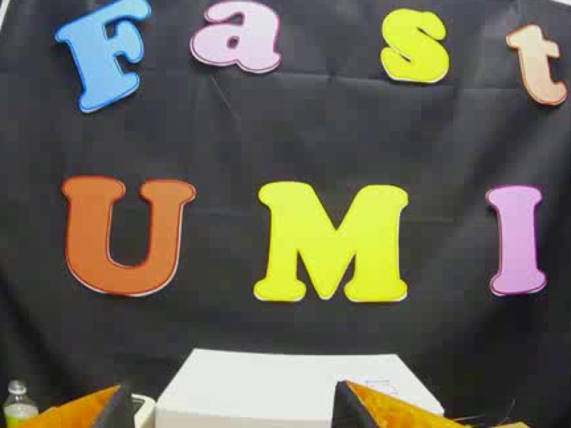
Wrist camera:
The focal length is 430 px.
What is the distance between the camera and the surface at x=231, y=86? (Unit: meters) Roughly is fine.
Its depth is about 0.95 m.
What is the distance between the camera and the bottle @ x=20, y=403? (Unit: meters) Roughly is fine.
Its depth is about 0.52 m.
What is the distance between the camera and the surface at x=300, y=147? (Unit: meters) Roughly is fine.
Its depth is about 0.96 m.
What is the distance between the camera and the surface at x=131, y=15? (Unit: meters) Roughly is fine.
Its depth is about 0.94 m.
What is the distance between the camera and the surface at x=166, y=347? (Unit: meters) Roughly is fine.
Its depth is about 0.88 m.
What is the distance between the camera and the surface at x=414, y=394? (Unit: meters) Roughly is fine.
Its depth is about 0.58 m.
